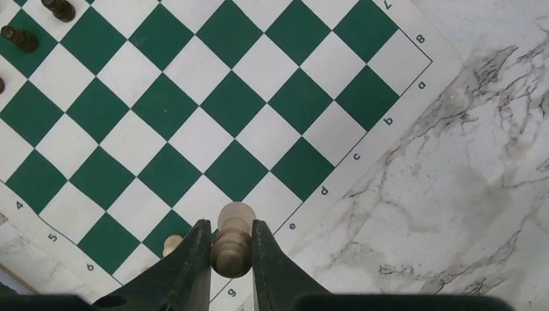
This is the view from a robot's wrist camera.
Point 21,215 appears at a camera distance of 0.283 m.
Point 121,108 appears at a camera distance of 0.287 m.
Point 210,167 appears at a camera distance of 0.295 m.
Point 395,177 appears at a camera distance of 0.310 m.
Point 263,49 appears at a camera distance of 0.295 m.
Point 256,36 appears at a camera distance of 0.294 m.
